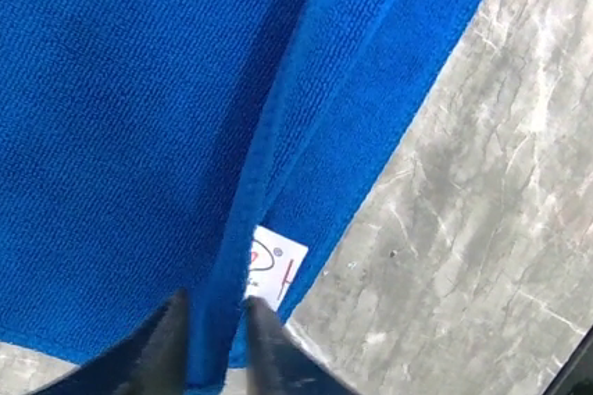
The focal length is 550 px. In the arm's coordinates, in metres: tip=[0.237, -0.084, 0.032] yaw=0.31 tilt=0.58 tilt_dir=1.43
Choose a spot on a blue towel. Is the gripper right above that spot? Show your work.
Blue towel: at (60, 103)
Spot straight below the gripper: (212, 298)
Error right in the image ≈ -0.036 m
Error up in the image ≈ 0.054 m
Image right, in the arm's axes = (cos(yaw), sin(yaw)) = (cos(0.31), sin(0.31)) = (0.952, 0.305)
Image up, in the arm's axes = (-sin(yaw), cos(yaw)) = (-0.305, 0.952)
Move = error right × image right + error up × image up = -0.036 × (0.952, 0.305) + 0.054 × (-0.305, 0.952) = (-0.051, 0.040) m
Goal = tip + move = (0.237, -0.084) + (-0.051, 0.040) = (0.186, -0.044) m
Distance to move = √((-0.051)² + 0.040²) = 0.065 m
Lined up (within 0.02 m)? 0.065 ≥ 0.02, so no
